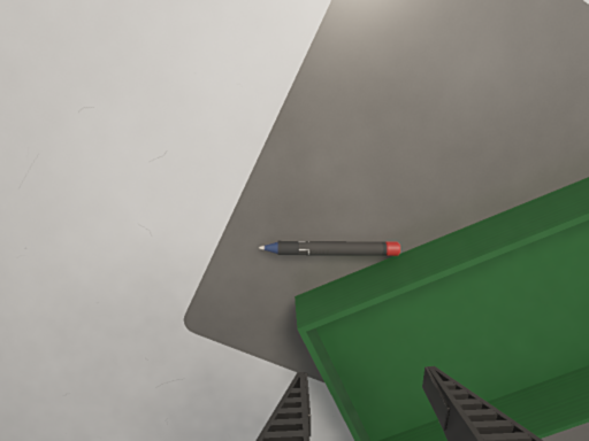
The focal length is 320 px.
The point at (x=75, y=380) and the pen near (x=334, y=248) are 9.5 inches apart.
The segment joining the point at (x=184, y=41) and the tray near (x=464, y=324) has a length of 11.4 inches.
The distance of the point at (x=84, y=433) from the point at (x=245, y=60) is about 13.3 inches.
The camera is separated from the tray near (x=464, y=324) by 10.1 inches.
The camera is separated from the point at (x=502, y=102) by 8.3 inches.
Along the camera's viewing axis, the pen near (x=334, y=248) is 8.9 inches out.
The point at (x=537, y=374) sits 10.9 inches from the camera.
